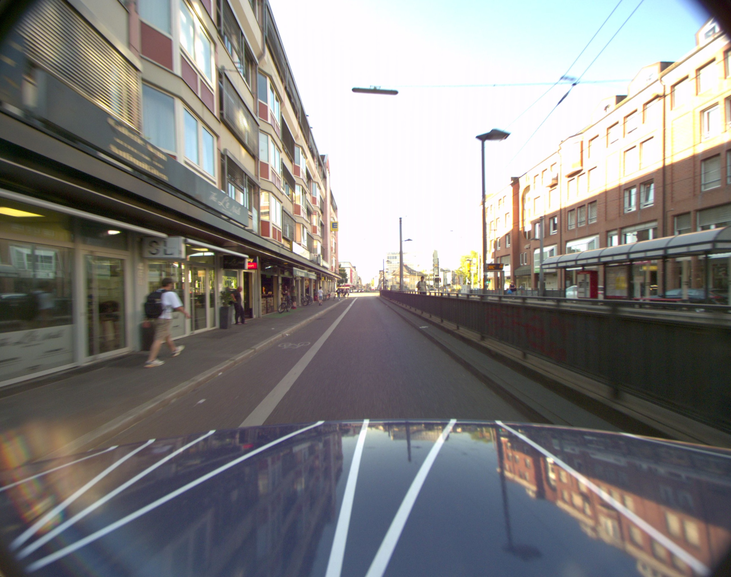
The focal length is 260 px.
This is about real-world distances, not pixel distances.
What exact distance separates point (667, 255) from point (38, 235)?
19322 mm

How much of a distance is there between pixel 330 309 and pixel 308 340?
11923mm

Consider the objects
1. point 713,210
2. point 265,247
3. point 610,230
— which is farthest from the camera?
point 610,230

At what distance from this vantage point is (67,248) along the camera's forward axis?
4652 mm

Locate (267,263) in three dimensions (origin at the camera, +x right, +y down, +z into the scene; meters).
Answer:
(-5.34, -1.52, 13.79)

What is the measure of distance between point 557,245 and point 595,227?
17.0 feet

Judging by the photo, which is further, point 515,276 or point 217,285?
point 515,276

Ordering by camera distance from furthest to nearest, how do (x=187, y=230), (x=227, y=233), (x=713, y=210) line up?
1. (x=713, y=210)
2. (x=227, y=233)
3. (x=187, y=230)

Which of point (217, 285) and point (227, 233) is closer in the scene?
point (227, 233)

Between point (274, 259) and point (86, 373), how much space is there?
8.18 metres

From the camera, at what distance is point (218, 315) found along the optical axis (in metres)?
9.30

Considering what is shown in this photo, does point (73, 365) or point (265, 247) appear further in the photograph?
point (265, 247)

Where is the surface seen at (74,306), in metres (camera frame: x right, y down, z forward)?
(-5.35, 0.28, 4.70)

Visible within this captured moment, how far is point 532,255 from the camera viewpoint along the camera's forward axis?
34.1 meters

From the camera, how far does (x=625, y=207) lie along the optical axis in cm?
2201

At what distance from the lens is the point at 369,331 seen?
9.94 metres

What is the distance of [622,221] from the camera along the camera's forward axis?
22.1m

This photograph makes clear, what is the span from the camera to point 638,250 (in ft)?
36.0

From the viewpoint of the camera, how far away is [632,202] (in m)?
21.9

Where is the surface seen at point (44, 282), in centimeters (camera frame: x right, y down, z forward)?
(-547, -15, 435)

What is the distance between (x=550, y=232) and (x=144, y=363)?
124 ft

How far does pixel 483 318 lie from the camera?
518 centimetres

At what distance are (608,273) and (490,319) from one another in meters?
14.0
